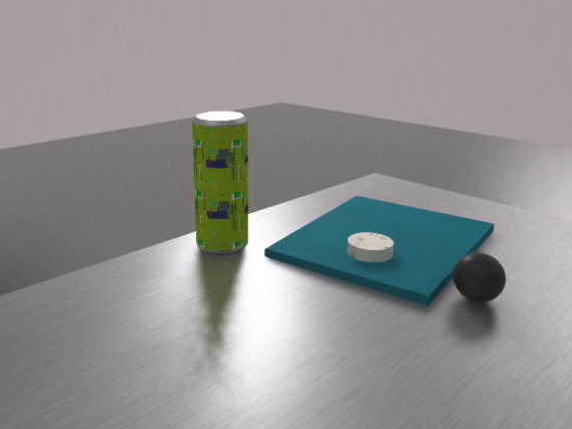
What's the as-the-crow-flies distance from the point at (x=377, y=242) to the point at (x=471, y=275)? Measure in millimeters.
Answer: 100
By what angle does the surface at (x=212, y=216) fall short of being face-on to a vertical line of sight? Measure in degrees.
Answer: 90
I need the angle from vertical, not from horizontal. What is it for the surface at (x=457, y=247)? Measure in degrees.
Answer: 90
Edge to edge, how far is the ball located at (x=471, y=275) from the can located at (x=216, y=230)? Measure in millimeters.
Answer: 195
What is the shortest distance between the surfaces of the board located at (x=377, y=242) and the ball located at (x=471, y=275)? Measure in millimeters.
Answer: 10
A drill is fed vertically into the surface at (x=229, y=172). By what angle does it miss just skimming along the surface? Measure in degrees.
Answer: 0
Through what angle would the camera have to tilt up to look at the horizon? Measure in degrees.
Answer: 21
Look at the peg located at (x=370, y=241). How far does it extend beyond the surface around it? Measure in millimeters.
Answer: 12
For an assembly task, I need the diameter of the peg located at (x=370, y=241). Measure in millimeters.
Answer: 42
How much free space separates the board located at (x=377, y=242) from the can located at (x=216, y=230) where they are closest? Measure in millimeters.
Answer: 23
